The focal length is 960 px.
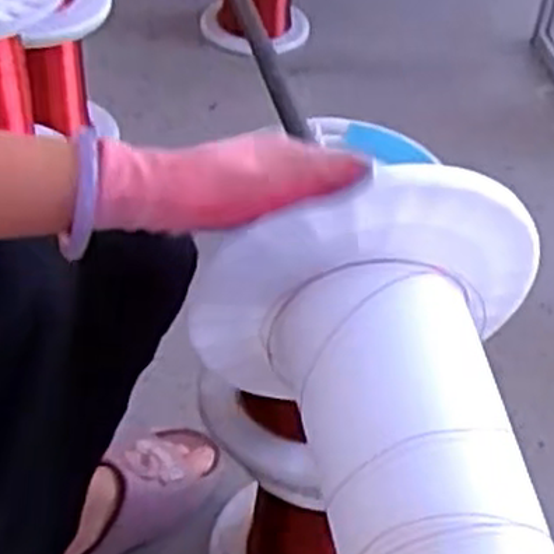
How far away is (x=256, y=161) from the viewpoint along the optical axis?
0.493 metres

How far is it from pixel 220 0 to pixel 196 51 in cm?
17.4

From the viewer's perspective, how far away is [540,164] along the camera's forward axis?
1.433 metres

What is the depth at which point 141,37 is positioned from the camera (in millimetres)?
1676

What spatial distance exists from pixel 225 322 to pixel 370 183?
0.449 ft

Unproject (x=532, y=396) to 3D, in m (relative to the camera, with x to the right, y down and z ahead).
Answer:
(0.293, 0.137, 1.096)

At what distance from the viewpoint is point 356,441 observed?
0.486 meters

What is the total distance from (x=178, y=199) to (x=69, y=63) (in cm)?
89.3

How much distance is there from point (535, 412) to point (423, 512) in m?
0.673

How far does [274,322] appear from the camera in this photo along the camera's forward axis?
0.568 metres

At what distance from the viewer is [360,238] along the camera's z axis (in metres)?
0.521

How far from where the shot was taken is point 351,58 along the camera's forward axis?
1.534 meters

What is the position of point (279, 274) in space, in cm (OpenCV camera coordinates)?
(0.1, -0.1, 53.9)

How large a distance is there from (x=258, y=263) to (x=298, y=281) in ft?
0.089

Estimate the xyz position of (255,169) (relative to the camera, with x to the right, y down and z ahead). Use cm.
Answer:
(-1.1, -5.5, 49.0)

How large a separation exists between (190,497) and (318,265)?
51.6 centimetres

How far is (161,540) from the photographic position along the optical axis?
38.02 inches

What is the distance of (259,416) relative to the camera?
0.780 meters
